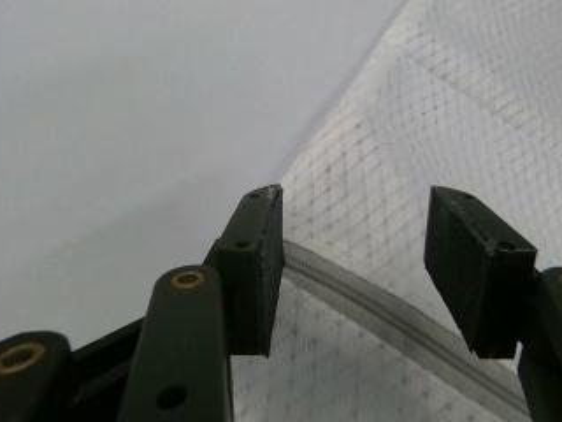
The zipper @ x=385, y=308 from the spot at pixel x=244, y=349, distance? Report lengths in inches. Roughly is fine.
2 inches
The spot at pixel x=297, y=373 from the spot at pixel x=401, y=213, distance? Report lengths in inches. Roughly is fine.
3 inches
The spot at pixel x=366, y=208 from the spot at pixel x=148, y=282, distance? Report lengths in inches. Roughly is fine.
3 inches
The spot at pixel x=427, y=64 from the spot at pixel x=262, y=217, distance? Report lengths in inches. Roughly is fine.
5 inches
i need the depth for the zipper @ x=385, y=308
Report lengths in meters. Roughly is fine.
0.12 meters
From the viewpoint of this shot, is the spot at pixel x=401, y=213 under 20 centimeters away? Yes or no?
yes
